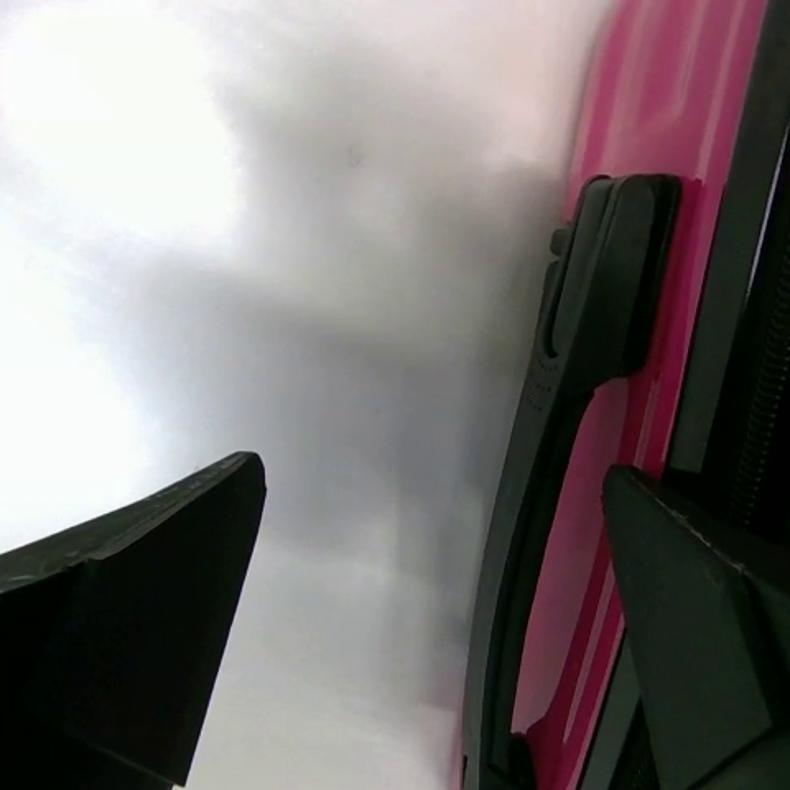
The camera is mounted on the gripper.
Would it be false to say the black side handle at pixel (601, 287) is to the right of the luggage at pixel (759, 338) from the camera's view?
Yes.
If the black side handle at pixel (601, 287) were pulled directly toward the luggage at pixel (759, 338), would it move to the left or right in the image?
Right.
